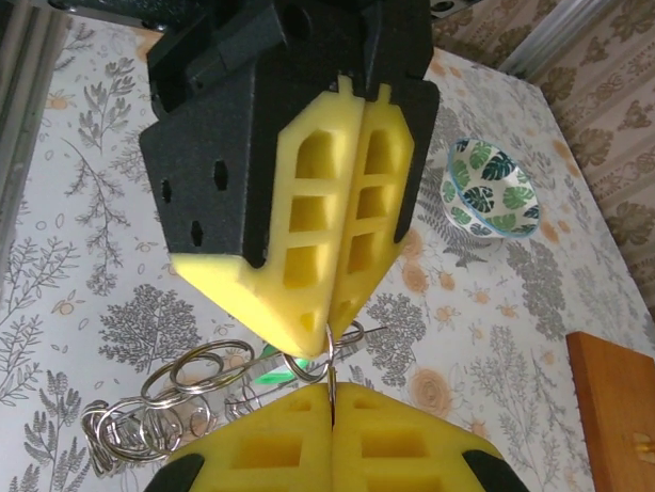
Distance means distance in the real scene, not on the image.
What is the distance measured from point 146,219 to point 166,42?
0.236 metres

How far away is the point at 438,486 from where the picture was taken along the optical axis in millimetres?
58

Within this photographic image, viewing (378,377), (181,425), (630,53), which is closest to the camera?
(181,425)

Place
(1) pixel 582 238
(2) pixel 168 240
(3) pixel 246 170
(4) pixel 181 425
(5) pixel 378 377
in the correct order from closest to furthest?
(3) pixel 246 170
(2) pixel 168 240
(4) pixel 181 425
(5) pixel 378 377
(1) pixel 582 238

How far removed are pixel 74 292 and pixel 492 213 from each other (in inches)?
16.39

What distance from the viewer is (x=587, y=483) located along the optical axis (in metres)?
0.374

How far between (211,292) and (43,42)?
37.4cm

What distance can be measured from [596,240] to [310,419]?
634 mm

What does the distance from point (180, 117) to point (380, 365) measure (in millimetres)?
292

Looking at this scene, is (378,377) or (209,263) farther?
(378,377)

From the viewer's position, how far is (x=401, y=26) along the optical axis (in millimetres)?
84

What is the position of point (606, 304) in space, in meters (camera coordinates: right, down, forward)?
(0.349, 0.073, 0.517)

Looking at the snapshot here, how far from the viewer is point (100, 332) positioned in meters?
0.264

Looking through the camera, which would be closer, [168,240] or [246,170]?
[246,170]

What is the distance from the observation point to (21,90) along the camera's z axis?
0.318 metres

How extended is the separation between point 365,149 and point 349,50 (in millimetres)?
19

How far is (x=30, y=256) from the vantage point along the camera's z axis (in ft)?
0.875

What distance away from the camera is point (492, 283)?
0.444 m

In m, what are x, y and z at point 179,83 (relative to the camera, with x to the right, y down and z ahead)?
(-0.039, -0.043, 0.109)

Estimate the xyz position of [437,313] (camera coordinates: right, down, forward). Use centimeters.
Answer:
(10.4, 6.3, 39.2)

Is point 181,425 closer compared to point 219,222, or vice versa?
point 219,222

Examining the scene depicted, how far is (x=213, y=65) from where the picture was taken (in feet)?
0.282

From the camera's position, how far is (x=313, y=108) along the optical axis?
2.96 inches
